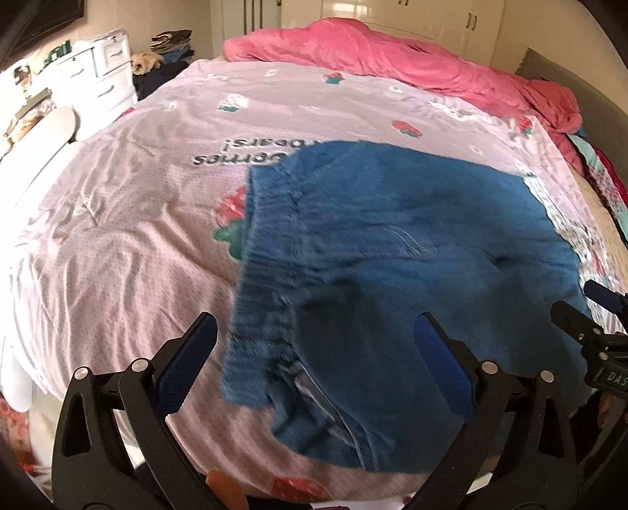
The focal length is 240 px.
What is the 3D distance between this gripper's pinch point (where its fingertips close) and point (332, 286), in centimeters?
3.1

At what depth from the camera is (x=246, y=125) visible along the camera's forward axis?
0.302 m

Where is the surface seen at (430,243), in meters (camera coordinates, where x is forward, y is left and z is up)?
(0.186, -0.098, 0.005)

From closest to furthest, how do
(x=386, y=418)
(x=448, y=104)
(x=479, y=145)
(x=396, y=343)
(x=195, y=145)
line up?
(x=386, y=418) < (x=396, y=343) < (x=195, y=145) < (x=479, y=145) < (x=448, y=104)

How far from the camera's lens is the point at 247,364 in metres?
0.123

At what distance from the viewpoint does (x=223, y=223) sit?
7.94 inches

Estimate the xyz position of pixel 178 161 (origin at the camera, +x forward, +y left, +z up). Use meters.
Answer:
(0.251, 0.168, 0.110)

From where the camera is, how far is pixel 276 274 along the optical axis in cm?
15.7

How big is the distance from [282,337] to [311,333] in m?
0.017

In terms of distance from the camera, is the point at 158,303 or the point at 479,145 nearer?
the point at 158,303

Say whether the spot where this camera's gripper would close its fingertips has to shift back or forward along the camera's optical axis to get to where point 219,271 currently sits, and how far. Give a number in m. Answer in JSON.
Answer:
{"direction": "forward", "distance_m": 0.039}

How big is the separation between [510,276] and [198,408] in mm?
276

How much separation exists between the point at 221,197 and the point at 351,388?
20.3 centimetres

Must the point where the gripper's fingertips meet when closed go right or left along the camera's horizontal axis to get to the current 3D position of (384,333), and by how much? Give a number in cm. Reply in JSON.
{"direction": "right", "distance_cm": 4.5}

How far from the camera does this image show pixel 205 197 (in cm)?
22.3

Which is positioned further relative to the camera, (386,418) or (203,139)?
(203,139)

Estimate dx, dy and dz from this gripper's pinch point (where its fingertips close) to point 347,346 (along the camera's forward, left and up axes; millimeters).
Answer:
(0, -19, -21)

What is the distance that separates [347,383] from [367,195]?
0.162m

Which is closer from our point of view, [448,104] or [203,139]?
[203,139]

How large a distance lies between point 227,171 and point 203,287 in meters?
0.146

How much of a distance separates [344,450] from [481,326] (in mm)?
129

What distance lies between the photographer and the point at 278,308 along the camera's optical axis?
0.142 meters

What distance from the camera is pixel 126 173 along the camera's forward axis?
9.10 inches

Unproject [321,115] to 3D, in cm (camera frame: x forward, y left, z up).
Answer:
(33.7, -1.2, 21.0)

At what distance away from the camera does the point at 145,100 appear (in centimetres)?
38.9

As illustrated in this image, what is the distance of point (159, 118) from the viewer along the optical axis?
0.321 meters

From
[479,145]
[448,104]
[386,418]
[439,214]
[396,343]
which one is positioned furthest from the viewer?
[448,104]
